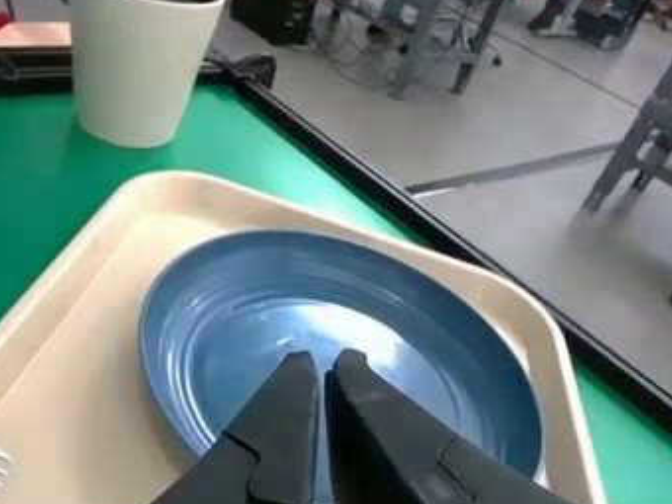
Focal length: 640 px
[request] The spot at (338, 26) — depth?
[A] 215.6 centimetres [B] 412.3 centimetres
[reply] [B]
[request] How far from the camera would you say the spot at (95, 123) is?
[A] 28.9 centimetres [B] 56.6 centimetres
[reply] [B]
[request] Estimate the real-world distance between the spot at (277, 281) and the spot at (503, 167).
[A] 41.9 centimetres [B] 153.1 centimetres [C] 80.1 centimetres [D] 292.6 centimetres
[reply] [D]
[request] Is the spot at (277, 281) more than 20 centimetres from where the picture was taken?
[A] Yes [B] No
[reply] [A]
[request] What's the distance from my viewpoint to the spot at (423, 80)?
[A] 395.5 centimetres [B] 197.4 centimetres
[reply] [A]
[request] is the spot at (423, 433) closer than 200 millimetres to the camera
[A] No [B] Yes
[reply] [B]
